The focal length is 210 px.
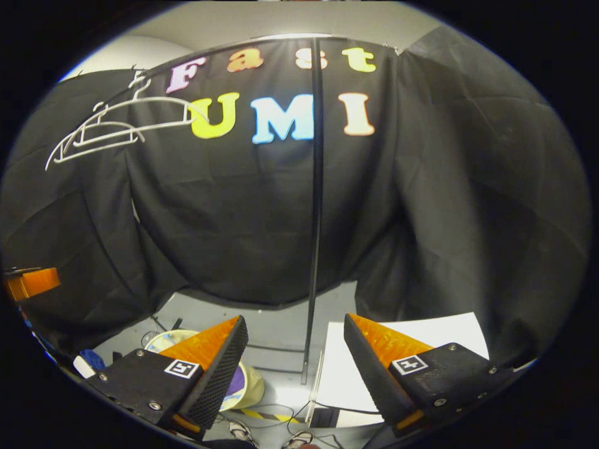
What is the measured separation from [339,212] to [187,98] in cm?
121.6

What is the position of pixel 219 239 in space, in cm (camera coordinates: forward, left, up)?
(109.4, 46.7, -9.6)

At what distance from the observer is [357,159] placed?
3.003 feet

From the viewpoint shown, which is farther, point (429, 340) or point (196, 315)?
point (196, 315)

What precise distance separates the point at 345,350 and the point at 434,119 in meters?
0.99

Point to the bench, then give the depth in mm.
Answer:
(423, 330), 424 mm

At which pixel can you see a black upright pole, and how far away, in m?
[316, 218], 0.383 m

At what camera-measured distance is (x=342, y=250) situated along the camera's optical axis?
1.22 metres

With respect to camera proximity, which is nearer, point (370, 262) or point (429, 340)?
point (429, 340)

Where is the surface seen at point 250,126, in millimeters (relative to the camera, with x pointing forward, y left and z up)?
(903, 250, 583)

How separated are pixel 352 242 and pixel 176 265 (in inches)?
48.61

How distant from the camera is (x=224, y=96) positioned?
2.763ft

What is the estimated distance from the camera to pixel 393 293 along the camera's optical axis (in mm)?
983

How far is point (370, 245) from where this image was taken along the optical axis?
47.25 inches

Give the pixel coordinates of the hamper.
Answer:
[251,390]

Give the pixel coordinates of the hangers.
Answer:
(111, 128)

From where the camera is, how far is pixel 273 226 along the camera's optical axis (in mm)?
1077

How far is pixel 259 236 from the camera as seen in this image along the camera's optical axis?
1.10 meters

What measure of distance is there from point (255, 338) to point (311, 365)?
1.293 feet

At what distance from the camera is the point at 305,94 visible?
0.84 metres
